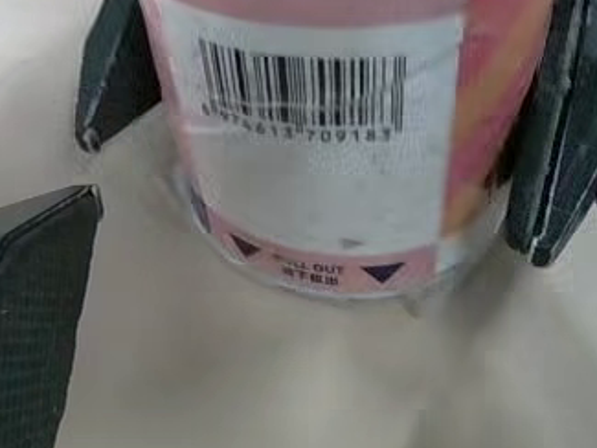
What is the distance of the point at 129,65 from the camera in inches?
4.87

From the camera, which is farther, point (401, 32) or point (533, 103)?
point (533, 103)

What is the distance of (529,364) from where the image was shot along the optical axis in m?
0.11

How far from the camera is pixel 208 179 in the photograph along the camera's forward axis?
0.354ft

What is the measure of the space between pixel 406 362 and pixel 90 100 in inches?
2.59

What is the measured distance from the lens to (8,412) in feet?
0.24

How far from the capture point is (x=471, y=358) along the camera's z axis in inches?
4.36

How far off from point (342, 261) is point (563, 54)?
0.154 ft

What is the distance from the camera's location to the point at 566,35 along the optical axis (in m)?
0.11

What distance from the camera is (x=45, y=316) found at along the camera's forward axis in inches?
3.27

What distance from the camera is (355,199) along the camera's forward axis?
0.10 m

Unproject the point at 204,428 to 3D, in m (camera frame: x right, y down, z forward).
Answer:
(-0.013, 0.028, 0.104)

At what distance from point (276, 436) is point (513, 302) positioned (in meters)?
0.04

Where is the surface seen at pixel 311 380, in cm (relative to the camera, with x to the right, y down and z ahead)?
(0.2, 2.3, 10.9)

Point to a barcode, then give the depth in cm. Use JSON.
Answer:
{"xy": [300, 92], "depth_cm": 8.5}

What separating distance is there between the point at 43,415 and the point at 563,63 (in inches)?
3.41

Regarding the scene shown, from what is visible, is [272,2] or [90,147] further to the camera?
[90,147]
